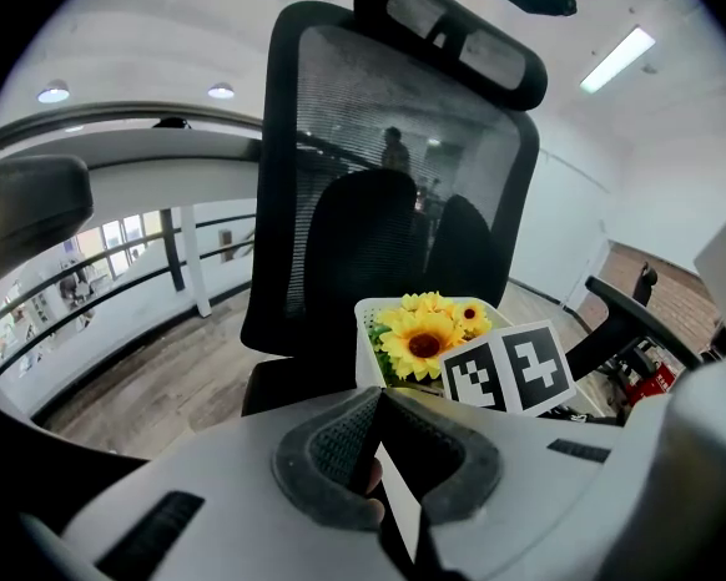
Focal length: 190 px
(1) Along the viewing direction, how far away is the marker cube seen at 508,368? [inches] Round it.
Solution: around 4 in
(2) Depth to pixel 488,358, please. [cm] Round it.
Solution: around 11 cm
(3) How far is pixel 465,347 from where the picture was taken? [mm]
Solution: around 125 mm
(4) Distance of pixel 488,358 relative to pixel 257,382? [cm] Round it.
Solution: around 29 cm
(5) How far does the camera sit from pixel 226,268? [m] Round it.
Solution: around 1.13 m
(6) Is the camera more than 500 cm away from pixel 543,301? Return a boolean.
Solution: false
